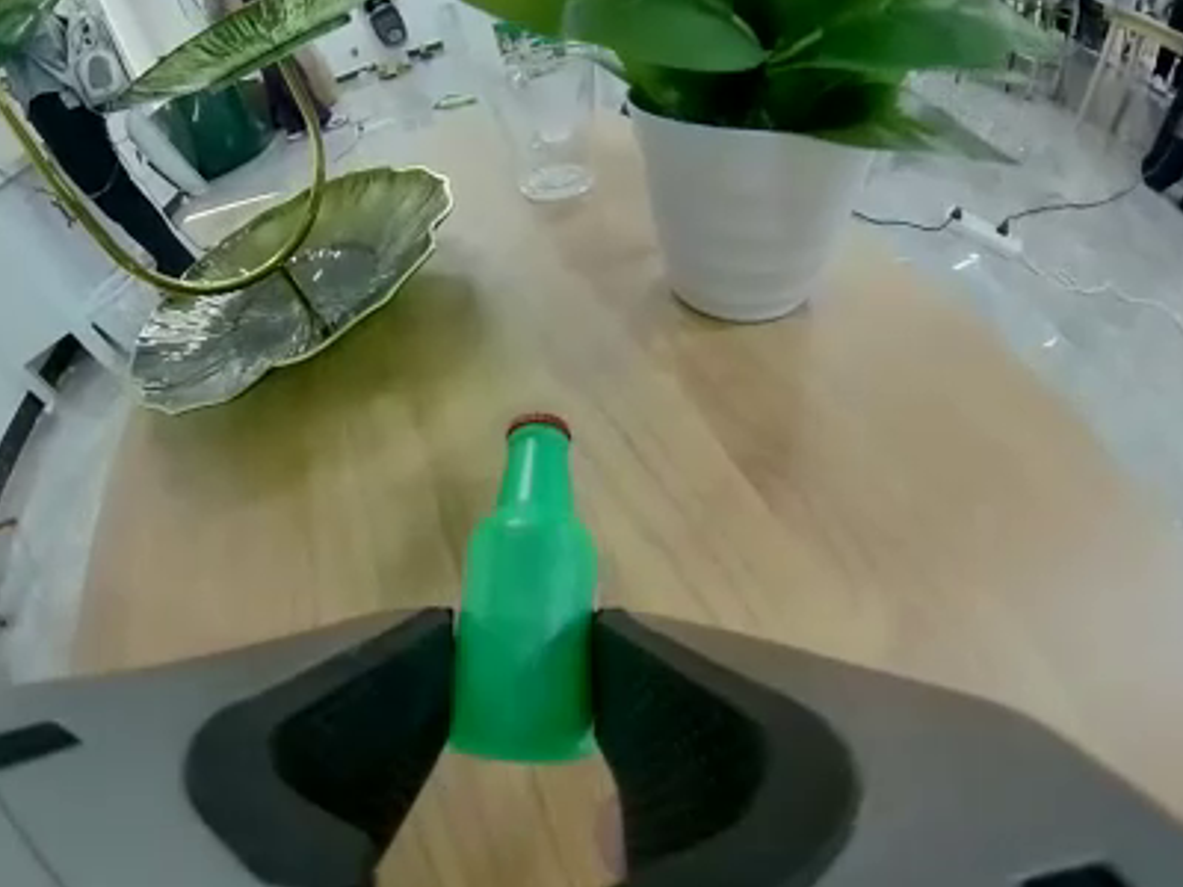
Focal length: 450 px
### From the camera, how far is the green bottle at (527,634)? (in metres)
The camera is 0.097 m from the green bottle at (527,634).

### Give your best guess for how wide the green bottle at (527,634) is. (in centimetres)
Looks like 3.3 cm.

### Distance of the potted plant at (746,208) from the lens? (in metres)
0.150 m, roughly.

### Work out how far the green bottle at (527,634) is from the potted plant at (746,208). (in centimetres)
I'd say 15.9 cm.

